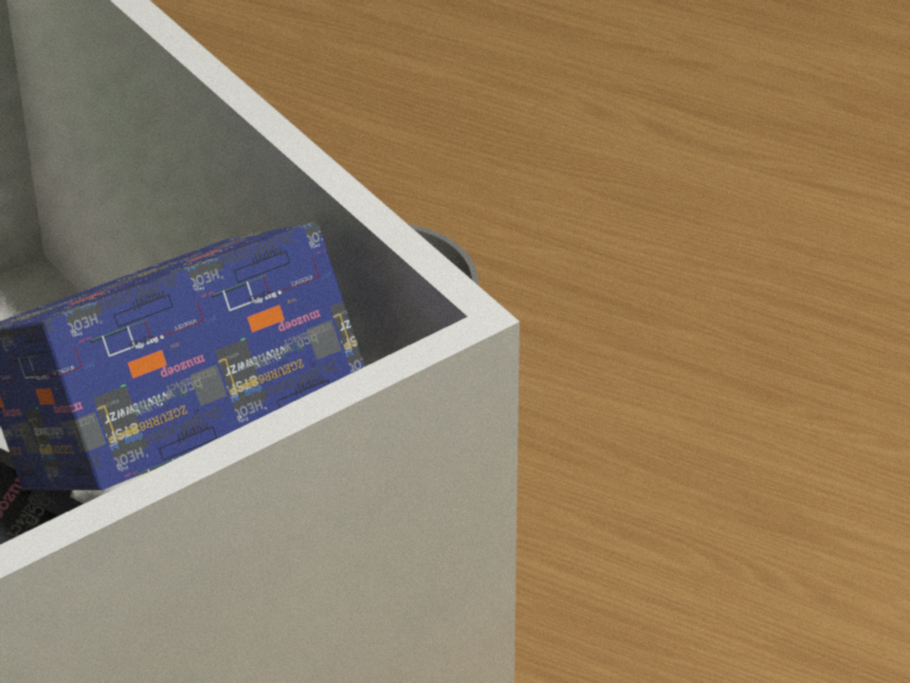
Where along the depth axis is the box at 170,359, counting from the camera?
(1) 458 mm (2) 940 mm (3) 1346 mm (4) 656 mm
(2) 940 mm
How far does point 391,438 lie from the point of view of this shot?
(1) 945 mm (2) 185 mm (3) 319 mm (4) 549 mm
(1) 945 mm
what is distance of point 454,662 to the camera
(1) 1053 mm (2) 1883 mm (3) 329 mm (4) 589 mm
(1) 1053 mm
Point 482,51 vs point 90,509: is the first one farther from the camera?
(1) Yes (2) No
(1) Yes
